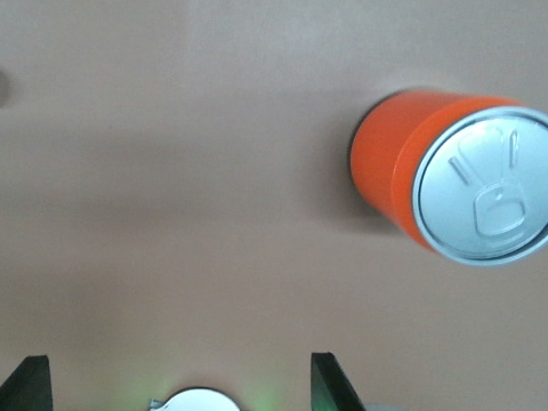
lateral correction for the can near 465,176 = 10.5 in to the right
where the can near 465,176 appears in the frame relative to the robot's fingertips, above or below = above
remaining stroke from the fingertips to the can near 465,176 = 10.9 in
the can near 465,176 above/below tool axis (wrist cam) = 2.0 in up
